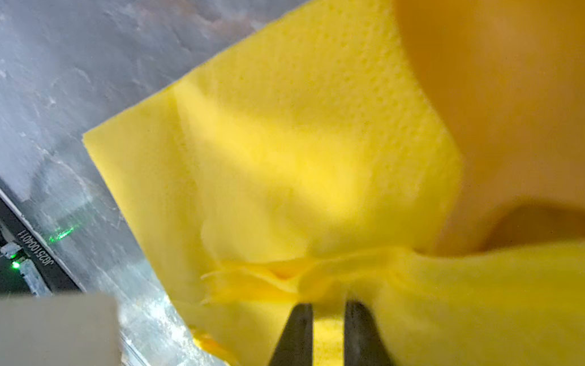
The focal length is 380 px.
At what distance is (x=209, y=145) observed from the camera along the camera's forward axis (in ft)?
0.328

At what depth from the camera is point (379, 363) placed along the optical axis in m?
0.079

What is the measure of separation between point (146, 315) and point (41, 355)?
0.193 metres

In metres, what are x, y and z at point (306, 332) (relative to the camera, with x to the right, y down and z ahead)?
(0.004, 0.029, 0.089)

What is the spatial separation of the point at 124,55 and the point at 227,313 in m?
0.081

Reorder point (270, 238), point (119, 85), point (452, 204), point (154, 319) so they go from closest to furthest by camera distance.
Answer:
point (452, 204) → point (270, 238) → point (119, 85) → point (154, 319)

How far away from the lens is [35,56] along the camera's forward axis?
161mm

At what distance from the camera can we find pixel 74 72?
0.470 feet

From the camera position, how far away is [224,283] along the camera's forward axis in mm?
126

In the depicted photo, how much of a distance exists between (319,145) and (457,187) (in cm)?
2.7

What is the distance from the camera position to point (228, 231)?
0.374 feet

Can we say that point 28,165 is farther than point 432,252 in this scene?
Yes

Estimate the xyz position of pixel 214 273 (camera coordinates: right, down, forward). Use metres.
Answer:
(-0.024, 0.025, 0.129)

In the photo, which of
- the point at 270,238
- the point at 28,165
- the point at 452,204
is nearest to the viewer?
the point at 452,204

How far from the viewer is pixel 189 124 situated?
0.339 feet

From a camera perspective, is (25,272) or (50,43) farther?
(25,272)

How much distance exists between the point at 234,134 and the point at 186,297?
0.074 m

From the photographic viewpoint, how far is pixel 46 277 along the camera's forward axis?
34.5cm

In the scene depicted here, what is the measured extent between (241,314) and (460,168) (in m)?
0.087

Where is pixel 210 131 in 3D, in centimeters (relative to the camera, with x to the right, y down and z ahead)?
(-2.0, -1.3, 9.7)

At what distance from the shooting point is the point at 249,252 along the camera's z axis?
0.111m

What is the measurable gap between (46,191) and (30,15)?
0.134 m

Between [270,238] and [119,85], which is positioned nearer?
[270,238]
